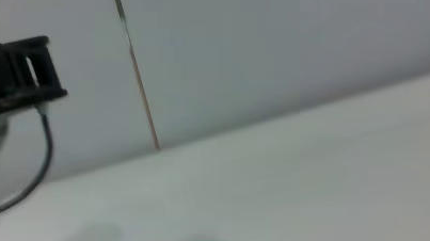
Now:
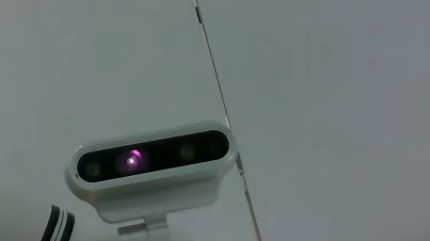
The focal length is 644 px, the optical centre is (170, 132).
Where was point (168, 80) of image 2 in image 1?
out of view
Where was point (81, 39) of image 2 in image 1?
out of view
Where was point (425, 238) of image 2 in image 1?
[301, 90]
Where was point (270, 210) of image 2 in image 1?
[154, 65]
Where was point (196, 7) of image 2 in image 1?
out of view
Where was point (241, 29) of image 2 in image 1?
out of view
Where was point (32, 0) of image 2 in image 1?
out of view
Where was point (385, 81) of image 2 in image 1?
out of view
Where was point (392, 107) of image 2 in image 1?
out of view
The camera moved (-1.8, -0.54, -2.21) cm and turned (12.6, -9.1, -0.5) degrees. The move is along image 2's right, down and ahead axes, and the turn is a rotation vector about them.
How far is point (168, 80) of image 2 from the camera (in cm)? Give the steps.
In image 1: out of view, so can't triangulate
Estimated depth: about 75.4 cm
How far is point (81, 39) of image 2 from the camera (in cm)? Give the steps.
In image 1: out of view, so can't triangulate
Estimated depth: about 73.8 cm
